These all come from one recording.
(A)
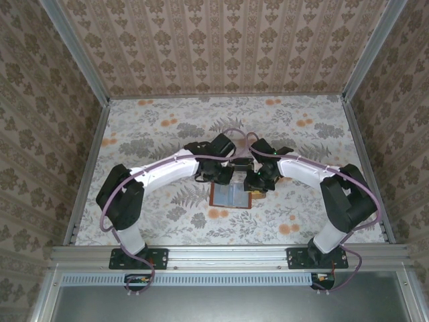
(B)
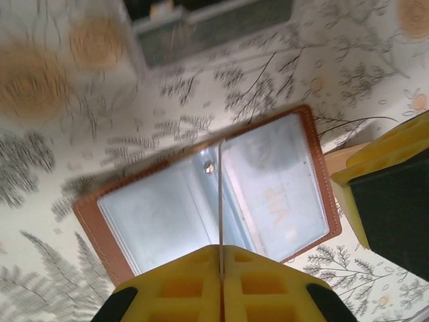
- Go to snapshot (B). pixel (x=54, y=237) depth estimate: 15.3 cm
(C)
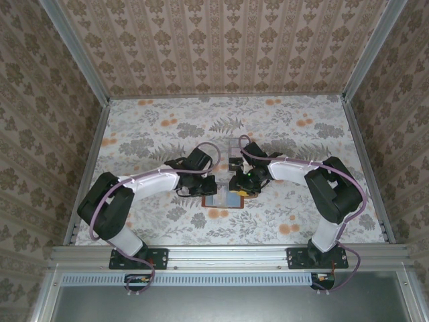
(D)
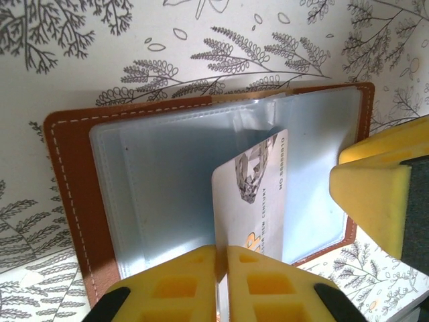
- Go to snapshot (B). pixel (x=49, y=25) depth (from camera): 13.4 cm
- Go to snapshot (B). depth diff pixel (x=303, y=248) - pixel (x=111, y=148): 3.7 cm
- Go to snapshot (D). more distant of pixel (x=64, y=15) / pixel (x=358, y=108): Pixel (x=358, y=108)
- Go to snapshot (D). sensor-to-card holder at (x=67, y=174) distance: 8.9 cm
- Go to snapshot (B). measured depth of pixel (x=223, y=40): 15.7 cm
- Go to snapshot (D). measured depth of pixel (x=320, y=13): 11.9 cm
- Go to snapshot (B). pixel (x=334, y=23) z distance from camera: 17.3 cm
